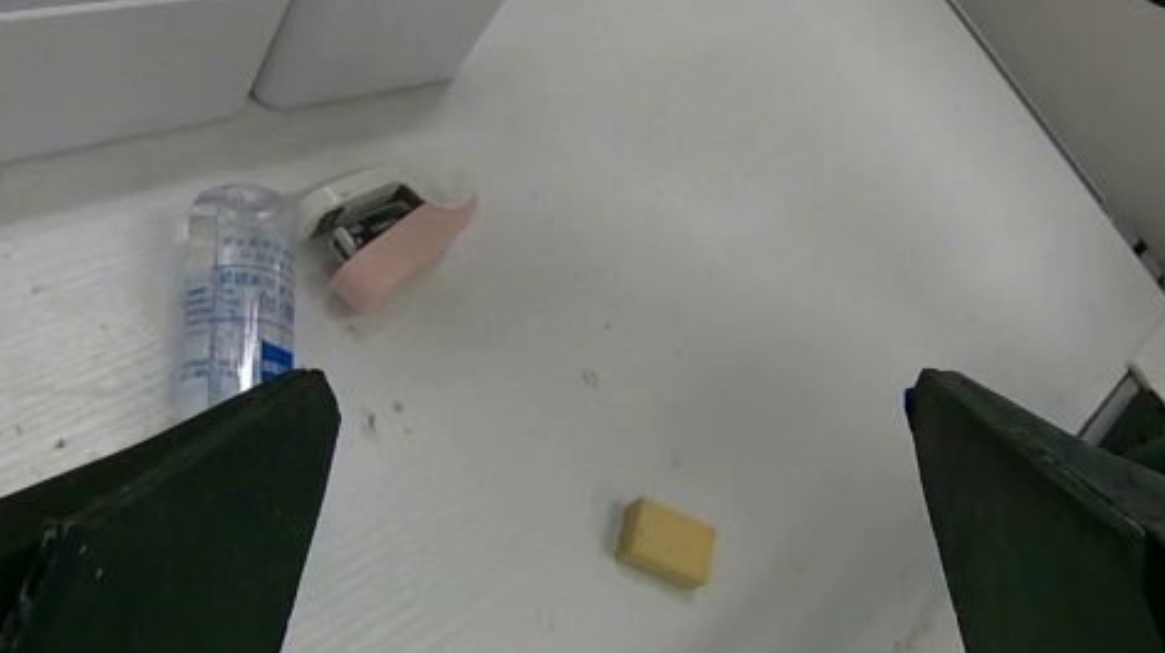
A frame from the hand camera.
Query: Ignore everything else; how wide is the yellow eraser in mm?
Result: About 24 millimetres.
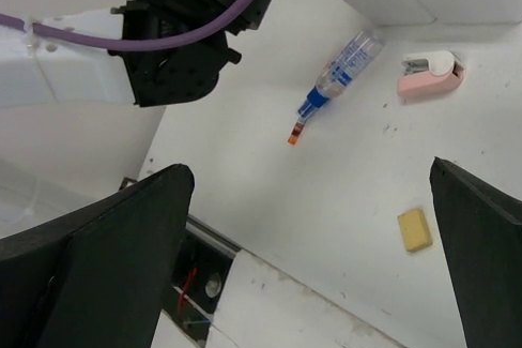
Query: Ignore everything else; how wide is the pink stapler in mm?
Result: About 40 millimetres.
